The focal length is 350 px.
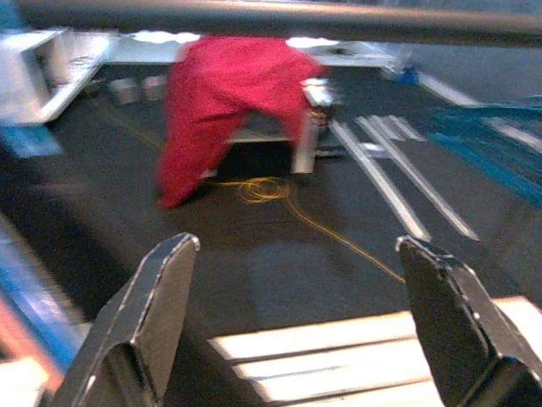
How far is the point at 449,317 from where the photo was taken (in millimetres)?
80

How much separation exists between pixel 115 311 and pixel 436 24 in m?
0.190

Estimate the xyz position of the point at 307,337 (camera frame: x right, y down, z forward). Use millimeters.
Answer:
(93, 359, 918)

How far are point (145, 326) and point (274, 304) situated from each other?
959mm

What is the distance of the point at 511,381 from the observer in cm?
6.5

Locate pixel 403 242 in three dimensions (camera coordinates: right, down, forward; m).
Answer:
(0.042, 0.013, 0.112)

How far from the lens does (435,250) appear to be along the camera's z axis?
0.311 feet

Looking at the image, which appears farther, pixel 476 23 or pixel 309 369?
pixel 309 369

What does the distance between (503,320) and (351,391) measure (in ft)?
2.860

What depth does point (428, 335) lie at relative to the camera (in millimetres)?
89

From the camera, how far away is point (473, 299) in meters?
0.075

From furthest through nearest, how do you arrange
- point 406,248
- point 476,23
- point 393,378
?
point 393,378, point 476,23, point 406,248

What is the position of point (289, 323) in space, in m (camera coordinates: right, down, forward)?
(0.045, 0.332, 0.946)

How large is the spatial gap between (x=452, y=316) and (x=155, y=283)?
68 mm

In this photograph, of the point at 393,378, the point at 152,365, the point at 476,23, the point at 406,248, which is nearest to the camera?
the point at 152,365

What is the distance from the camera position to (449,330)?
7.9cm

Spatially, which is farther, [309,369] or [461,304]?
[309,369]

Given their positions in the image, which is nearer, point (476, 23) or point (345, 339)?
point (476, 23)

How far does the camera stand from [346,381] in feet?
2.740

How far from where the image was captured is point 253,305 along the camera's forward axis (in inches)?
38.77

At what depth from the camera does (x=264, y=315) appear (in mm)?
961

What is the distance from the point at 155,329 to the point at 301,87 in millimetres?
1231
